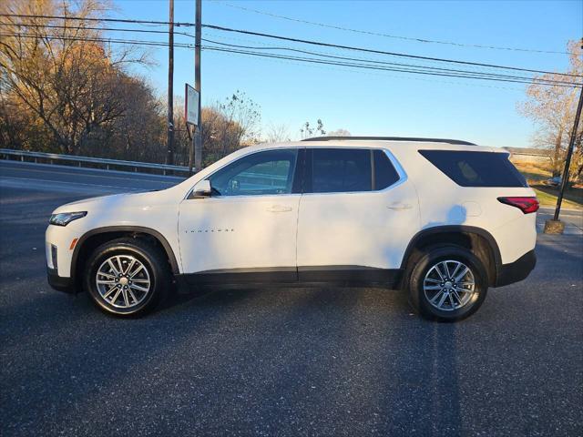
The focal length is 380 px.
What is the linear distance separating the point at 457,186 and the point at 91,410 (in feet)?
11.9

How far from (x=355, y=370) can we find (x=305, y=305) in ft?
4.45

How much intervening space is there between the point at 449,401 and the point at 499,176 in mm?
2399

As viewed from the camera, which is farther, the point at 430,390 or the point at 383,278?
the point at 383,278

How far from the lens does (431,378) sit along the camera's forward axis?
9.43 feet

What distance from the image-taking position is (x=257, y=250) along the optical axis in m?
3.70

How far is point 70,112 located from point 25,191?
17779 mm

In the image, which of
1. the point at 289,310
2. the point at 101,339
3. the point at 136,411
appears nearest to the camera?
the point at 136,411

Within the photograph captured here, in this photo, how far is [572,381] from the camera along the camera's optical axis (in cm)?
287

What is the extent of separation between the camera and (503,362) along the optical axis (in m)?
3.14

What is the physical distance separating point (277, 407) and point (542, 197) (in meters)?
26.2

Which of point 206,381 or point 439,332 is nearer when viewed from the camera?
point 206,381

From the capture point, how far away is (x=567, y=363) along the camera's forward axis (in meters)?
3.14

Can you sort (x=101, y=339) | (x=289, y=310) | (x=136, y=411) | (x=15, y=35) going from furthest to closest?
(x=15, y=35) → (x=289, y=310) → (x=101, y=339) → (x=136, y=411)

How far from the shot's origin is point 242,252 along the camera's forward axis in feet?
12.1

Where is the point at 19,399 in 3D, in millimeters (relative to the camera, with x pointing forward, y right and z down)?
(2482, -1787, 1188)

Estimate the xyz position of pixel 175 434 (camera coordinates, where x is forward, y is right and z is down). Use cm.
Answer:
(221, -68, 126)

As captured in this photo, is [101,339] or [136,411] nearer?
[136,411]

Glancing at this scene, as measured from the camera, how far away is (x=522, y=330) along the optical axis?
3.81m

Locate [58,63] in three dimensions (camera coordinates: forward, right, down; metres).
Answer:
(26.16, -16.11, -10.75)

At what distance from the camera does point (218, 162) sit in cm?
385

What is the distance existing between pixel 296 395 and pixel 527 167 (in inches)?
2149

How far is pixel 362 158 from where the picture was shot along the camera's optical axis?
391 cm
